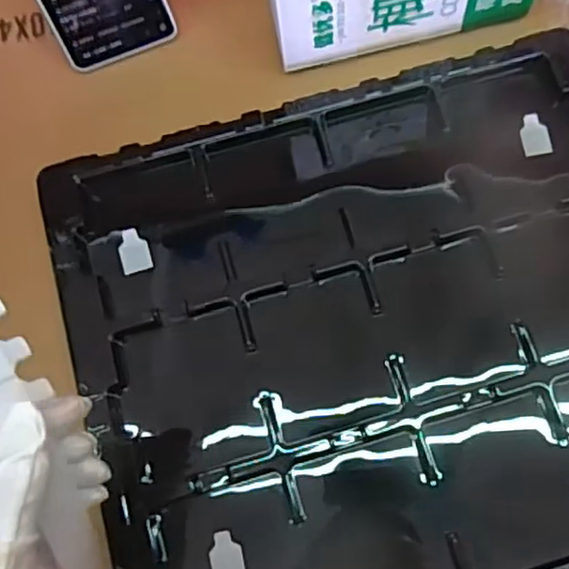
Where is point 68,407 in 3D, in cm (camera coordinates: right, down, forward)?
(-9.2, 5.2, 29.0)

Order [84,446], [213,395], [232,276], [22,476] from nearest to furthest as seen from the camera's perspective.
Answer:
[22,476]
[84,446]
[232,276]
[213,395]

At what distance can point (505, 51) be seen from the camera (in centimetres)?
43.9

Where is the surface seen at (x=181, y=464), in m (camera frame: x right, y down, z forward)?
(-0.074, 0.132, 0.490)

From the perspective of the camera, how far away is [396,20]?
441 millimetres

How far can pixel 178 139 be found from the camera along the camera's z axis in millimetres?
445

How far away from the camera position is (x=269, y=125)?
0.442 m

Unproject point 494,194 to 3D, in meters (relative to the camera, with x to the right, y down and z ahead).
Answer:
(0.139, -0.059, 0.431)

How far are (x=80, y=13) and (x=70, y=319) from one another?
203 mm

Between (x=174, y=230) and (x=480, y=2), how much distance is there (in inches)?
10.02

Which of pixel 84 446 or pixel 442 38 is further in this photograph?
pixel 442 38

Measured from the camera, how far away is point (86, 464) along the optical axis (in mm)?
309

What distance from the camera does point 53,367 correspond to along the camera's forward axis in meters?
0.405

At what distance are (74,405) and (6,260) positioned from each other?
0.156 metres

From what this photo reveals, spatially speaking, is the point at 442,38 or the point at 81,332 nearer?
the point at 81,332

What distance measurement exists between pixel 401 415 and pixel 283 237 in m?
0.138

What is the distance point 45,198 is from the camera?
0.441 metres

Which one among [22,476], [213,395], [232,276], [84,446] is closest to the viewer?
[22,476]

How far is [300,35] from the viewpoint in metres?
0.433

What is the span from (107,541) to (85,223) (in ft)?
0.636

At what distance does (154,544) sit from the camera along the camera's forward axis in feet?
1.253

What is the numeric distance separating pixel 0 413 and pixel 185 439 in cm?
24.7

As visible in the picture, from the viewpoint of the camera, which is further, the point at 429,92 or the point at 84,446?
the point at 429,92
